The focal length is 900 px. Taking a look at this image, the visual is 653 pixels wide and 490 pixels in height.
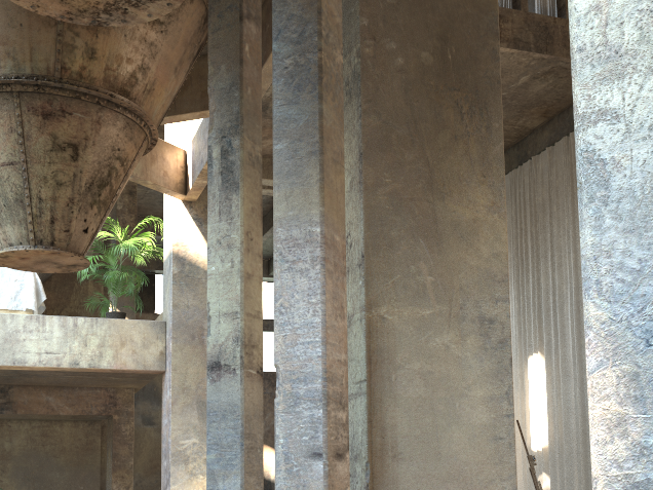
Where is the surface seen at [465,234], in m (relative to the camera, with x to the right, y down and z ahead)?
(0.96, -0.06, 6.29)

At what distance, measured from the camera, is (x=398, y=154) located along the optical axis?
20.6 feet

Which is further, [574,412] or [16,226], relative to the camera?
[574,412]

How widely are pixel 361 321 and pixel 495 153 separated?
5.28 ft

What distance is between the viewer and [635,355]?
7.59 feet

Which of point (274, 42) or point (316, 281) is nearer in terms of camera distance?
point (316, 281)

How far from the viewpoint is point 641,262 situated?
2366 mm

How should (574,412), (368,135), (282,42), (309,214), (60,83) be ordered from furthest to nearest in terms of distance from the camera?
(574,412) → (60,83) → (368,135) → (282,42) → (309,214)

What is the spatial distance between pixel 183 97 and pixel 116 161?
230 cm

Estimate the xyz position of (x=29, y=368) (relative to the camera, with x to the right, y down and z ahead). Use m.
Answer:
(-4.04, 1.66, 12.12)

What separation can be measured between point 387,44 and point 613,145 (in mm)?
4142

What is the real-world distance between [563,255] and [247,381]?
13.0m

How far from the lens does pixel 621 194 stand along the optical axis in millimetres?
2434

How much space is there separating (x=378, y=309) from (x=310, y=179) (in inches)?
45.4

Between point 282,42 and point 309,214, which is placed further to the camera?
point 282,42

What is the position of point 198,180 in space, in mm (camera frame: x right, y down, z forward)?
(-1683, -834, 12113)

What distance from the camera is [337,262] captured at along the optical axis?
17.1 ft

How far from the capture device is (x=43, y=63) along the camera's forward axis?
7474mm

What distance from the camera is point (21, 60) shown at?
293 inches

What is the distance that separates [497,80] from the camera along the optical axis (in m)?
6.69

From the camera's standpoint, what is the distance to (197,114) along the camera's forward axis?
10105 mm

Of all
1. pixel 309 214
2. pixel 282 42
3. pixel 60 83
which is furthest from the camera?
pixel 60 83

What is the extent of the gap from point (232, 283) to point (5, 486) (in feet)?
73.1
